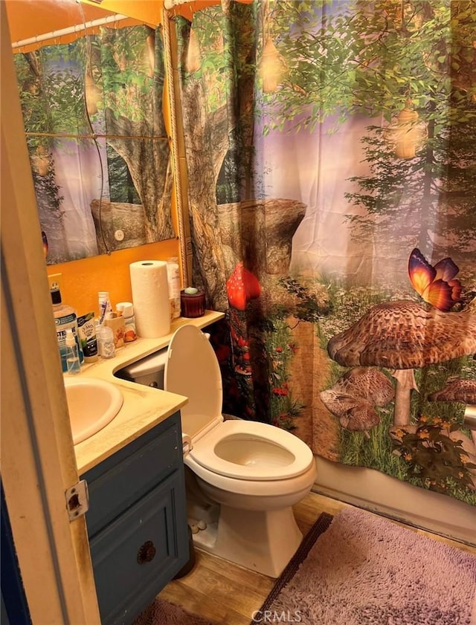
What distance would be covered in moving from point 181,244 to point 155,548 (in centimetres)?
123

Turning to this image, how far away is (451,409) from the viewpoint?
174 cm

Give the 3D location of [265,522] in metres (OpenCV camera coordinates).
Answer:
(0.10, 0.77, 1.72)

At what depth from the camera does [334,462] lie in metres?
2.09

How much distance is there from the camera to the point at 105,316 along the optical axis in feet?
5.54

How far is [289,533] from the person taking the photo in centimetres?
180

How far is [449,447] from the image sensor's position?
1778 mm

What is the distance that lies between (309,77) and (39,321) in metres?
1.47

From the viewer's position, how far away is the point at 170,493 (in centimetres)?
143

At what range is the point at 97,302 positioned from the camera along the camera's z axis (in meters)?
1.77

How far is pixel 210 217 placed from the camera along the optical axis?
78.7 inches

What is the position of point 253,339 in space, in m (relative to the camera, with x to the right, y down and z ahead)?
(0.07, 0.12, 2.06)

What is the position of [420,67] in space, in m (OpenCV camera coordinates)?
(0.59, -0.79, 1.51)

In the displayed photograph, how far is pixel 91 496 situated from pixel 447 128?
152 cm

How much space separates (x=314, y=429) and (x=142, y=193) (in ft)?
4.09

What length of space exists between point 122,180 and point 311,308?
2.93 ft

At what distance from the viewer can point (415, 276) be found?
1682 millimetres

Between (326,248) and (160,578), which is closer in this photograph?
(160,578)

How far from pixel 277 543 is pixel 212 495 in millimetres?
320

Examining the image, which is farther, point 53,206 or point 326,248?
point 326,248
